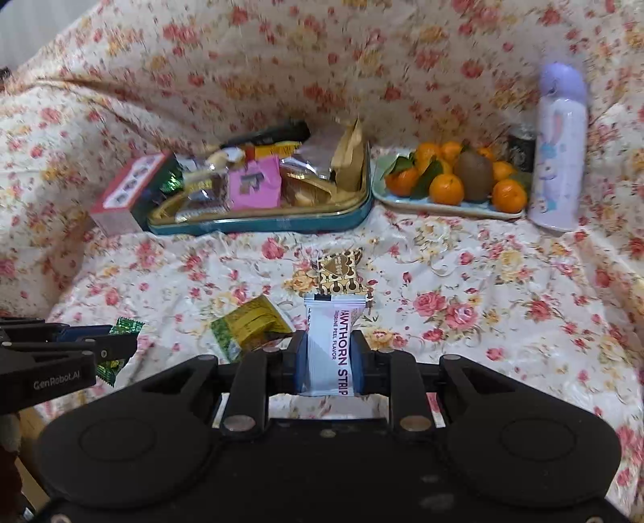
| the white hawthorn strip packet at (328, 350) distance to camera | 13.1 cm |
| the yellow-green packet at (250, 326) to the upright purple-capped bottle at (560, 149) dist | 35.7 cm |
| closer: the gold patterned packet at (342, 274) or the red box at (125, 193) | The gold patterned packet |
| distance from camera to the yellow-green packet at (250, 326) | 22.7 cm |
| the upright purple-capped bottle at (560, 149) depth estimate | 23.6 cm |
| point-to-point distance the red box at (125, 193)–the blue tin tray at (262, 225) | 23.2 cm |
